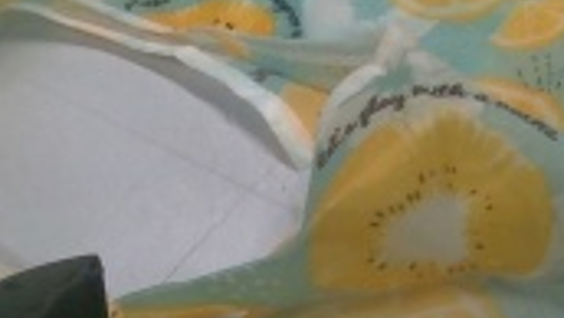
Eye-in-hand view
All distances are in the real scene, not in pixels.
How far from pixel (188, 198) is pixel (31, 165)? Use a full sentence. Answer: The real-world distance between pixel (31, 165) and pixel (188, 198) is approximately 5.3 centimeters.
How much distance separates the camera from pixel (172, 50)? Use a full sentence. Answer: The range from the camera to pixel (172, 50) is 23.4 centimeters.
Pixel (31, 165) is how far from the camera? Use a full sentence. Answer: In camera coordinates, pixel (31, 165) has a depth of 21.9 centimeters.
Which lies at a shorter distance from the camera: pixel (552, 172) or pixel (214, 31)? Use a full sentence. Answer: Between pixel (552, 172) and pixel (214, 31), the one more in the foreground is pixel (552, 172).
